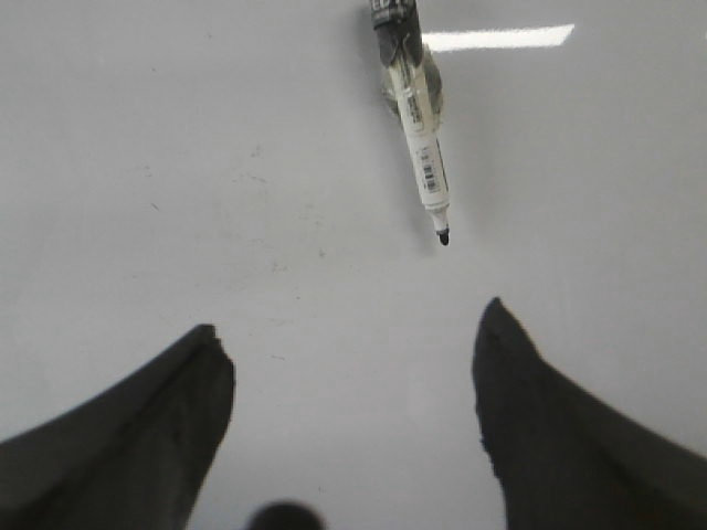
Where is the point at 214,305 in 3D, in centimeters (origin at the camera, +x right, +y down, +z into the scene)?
(-8.0, 3.7, 31.2)

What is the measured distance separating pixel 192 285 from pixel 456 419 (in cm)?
18.1

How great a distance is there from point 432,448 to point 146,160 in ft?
0.799

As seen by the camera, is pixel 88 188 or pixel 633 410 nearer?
pixel 88 188

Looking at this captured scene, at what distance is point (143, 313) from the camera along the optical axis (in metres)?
0.312

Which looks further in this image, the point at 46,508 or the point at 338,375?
the point at 338,375

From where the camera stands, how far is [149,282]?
12.08 inches

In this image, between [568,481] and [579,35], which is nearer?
[568,481]

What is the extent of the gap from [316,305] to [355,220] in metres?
0.056

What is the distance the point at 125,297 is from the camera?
0.309 metres

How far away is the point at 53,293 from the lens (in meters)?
0.307

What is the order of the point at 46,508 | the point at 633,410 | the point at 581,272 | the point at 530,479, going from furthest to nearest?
the point at 633,410, the point at 581,272, the point at 530,479, the point at 46,508

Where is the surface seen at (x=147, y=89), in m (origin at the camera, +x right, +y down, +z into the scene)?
(-0.104, -0.076, 0.275)

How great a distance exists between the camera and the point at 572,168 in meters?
0.294

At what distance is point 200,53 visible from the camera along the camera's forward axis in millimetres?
270

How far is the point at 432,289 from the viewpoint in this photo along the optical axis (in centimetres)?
31.3

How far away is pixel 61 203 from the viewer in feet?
0.957

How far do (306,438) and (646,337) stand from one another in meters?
0.216

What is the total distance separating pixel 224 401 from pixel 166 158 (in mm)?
203

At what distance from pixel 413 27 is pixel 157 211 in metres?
0.163

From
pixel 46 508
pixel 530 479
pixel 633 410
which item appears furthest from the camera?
pixel 633 410

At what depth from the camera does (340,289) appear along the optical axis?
31.1 cm

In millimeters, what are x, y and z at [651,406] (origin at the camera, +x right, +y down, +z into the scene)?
(185, 104, 341)
